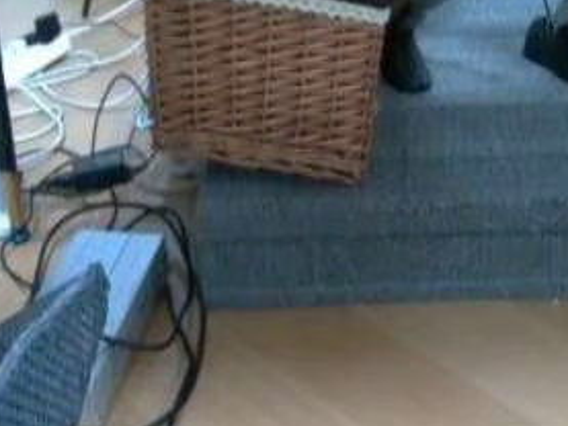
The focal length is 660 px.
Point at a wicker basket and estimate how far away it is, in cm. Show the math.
Pixel: (261, 70)
Opposite edges: (150, 64), (376, 95)
Apparent span = sqrt((376 - 150)^2 + (95 - 64)^2) = 228 px
True span: about 28.8 cm
Distance = focal length * true span / apparent span = 660 * 28.8 / 228 = 83.4 cm
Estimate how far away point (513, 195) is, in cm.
87.5
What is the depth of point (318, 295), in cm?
90.2
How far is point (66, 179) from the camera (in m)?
1.125
